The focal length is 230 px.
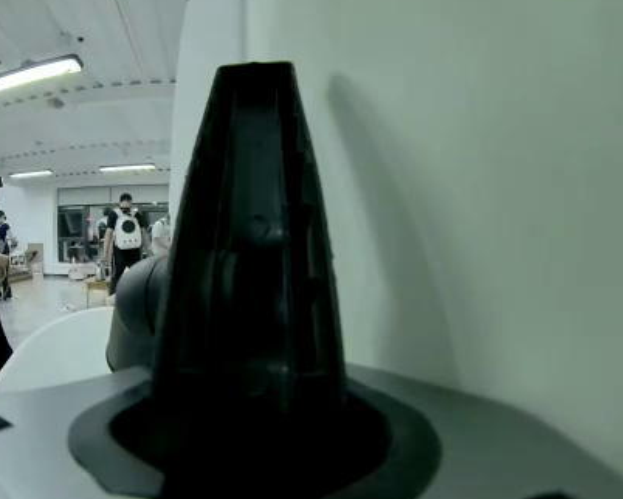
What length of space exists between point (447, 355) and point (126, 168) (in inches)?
210.42

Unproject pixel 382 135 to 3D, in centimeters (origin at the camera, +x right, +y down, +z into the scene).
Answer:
(4.1, -6.2, 12.4)

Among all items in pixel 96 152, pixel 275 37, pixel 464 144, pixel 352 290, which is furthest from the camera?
pixel 96 152

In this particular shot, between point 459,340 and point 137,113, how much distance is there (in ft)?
13.224

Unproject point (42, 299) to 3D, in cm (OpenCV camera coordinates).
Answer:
(-439.3, 94.1, 226.3)

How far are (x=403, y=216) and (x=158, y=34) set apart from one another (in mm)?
2626

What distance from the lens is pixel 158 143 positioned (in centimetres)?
361.6

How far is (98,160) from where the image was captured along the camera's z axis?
3156mm

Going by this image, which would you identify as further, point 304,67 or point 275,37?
point 275,37

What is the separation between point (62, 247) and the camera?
11.907ft

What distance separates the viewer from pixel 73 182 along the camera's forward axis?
3.491m

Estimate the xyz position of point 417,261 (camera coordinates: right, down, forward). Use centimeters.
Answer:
(5.0, 0.6, 11.0)

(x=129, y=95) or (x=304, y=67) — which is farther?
(x=129, y=95)

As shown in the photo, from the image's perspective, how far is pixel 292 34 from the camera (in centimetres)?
21.9

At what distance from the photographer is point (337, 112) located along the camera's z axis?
0.538 ft

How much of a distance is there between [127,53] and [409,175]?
113.31 inches

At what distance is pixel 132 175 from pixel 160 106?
8.477ft

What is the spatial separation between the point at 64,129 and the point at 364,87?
4.767 metres

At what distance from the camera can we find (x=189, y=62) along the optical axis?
1.522ft

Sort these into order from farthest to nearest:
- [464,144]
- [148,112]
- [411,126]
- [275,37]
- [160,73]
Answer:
[148,112]
[160,73]
[275,37]
[411,126]
[464,144]

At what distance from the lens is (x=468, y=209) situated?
3.28 inches

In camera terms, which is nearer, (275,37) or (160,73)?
(275,37)

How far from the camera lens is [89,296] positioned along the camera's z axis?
8.228ft
